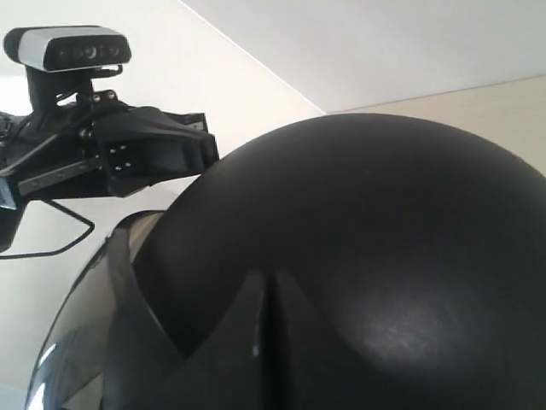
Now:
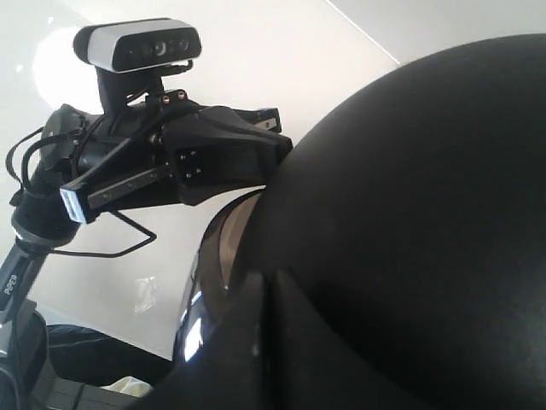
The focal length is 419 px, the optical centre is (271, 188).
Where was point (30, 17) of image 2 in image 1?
out of view
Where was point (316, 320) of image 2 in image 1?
on the gripper
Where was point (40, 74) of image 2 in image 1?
out of view
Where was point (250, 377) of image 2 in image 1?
on the gripper
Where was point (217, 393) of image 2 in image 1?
on the gripper
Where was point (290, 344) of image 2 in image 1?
on the gripper
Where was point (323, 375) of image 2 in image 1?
on the gripper
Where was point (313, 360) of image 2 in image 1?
on the gripper
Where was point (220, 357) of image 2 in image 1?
on the gripper
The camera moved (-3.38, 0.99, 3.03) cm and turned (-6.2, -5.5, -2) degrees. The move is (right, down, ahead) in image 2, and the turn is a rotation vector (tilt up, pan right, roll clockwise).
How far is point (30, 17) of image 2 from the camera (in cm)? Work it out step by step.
Match in image 1: out of view, so can't triangulate
Depth: about 65.4 cm
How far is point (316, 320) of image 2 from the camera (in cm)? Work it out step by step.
Match in image 1: it moves with the camera, so can't triangulate
Depth: about 8.8 cm
